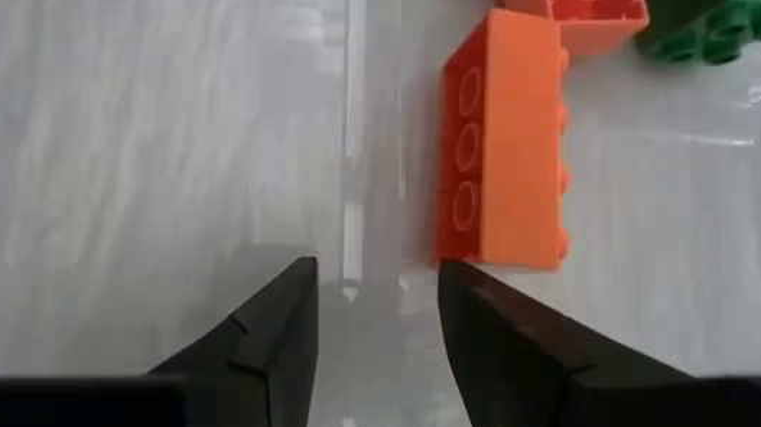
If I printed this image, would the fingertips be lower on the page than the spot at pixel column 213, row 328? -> No.
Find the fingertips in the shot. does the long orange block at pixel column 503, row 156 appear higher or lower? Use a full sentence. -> In the shot, the long orange block at pixel column 503, row 156 appears higher than the fingertips.
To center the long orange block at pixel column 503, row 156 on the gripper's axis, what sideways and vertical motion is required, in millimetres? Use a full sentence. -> The sideways and vertical offset from the gripper's axis to the long orange block at pixel column 503, row 156 is 32 mm right and 26 mm up.
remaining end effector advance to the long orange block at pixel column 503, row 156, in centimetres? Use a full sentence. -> Only counting the approach direction, the long orange block at pixel column 503, row 156 is forward of the fingertip plane by 1.5 cm.
